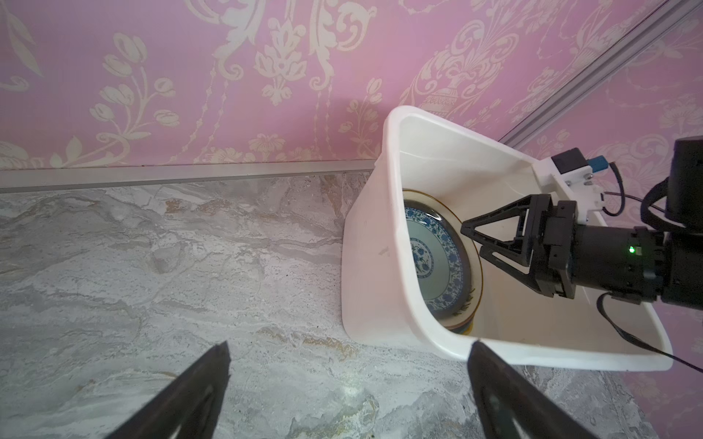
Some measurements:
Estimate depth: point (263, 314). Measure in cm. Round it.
About 29 cm from the camera.
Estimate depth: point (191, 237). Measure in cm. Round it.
About 29 cm from the camera.
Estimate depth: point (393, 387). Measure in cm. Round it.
About 30 cm from the camera.
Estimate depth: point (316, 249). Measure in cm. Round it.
About 35 cm from the camera.
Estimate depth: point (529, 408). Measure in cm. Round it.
About 6 cm from the camera.
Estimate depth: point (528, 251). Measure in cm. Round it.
About 23 cm from the camera.
